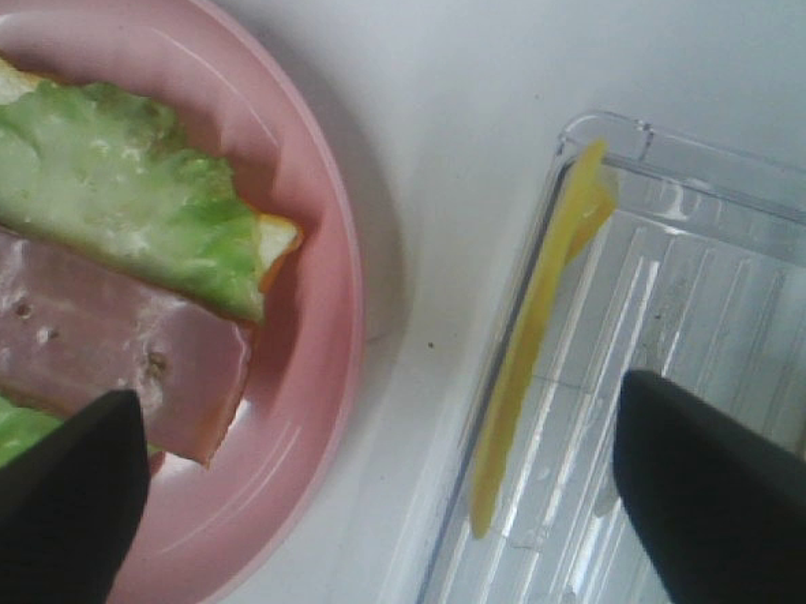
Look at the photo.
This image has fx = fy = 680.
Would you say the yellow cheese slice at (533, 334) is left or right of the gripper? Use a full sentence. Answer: To line up with the yellow cheese slice at (533, 334), the gripper must shift right.
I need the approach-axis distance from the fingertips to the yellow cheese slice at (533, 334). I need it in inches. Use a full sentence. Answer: In the gripper's forward direction, the gap from the tips to the yellow cheese slice at (533, 334) measures 1.5 inches.
